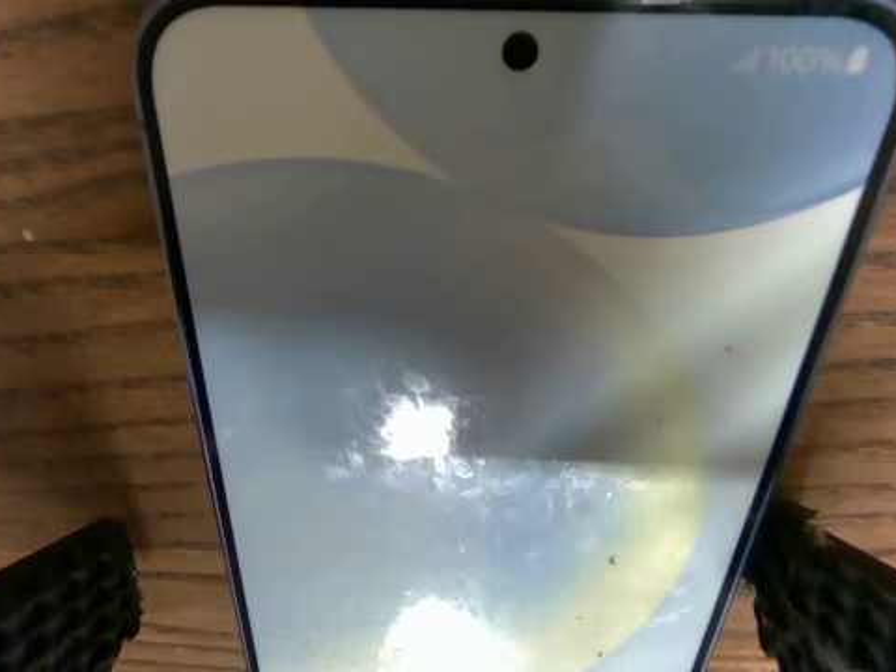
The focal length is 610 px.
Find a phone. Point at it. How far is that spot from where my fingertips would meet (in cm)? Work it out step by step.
Where the fingertips would meet: pixel (421, 551), depth ~ 9.5 cm
Phone: pixel (519, 204), depth ~ 6.4 cm
Ahead = object depth - fingertip depth = 6.4 - 9.5 = -3.1 cm
Right of the fingertips ~ 1.1 cm
Down from the fingertips ~ -4.8 cm
Distance = sqrt(ahead**2 + right**2 + down**2) = sqrt((-3.1)**2 + 1.1**2 + (-4.8)**2) = 5.8 cm
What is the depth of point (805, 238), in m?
0.063
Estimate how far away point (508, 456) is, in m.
0.079
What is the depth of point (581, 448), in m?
0.078
